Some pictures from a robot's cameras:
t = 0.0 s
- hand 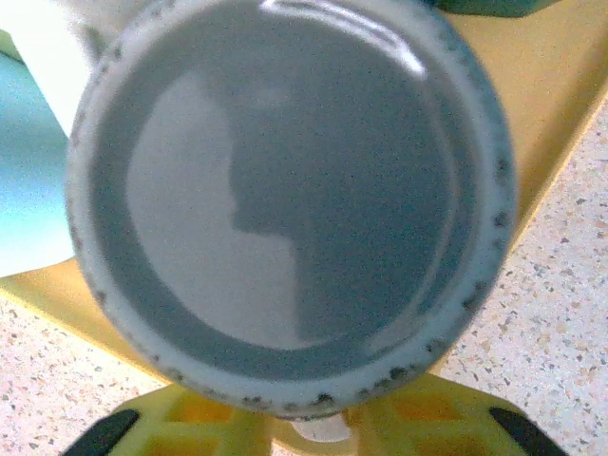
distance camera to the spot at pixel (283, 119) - 0.065 meters
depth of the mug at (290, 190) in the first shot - 0.066 meters
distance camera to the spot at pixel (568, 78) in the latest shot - 0.128 meters
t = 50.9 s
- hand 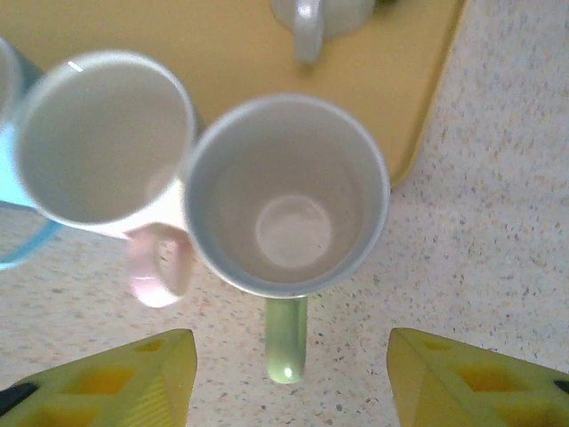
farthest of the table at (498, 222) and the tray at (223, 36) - the tray
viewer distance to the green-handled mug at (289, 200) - 0.241 meters
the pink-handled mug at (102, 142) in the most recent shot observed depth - 0.195 meters
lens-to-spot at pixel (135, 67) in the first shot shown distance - 0.063 meters
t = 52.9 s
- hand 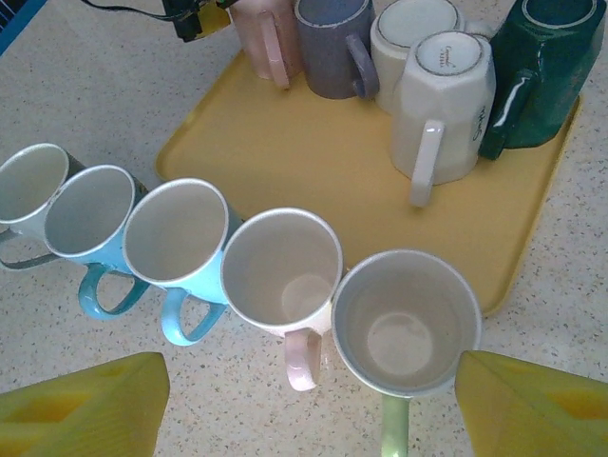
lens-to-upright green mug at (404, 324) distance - 0.303 meters
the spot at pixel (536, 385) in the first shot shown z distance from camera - 0.147 meters
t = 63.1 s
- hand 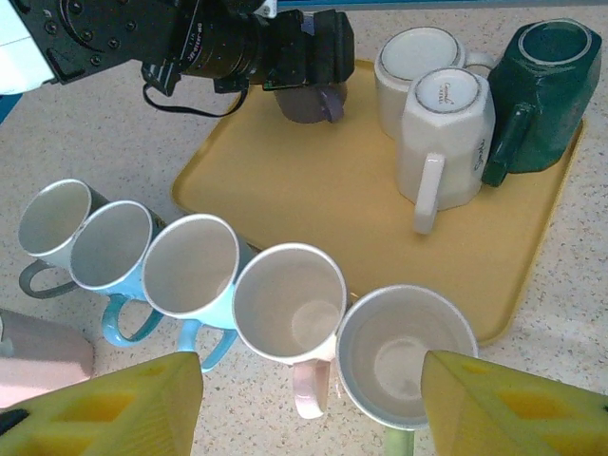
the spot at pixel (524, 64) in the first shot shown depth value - 0.129 meters
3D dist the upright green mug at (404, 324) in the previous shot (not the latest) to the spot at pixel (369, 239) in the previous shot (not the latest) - 0.080 meters
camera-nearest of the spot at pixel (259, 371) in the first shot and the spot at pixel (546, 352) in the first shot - the spot at pixel (259, 371) in the first shot
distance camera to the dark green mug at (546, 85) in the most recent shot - 0.271 meters
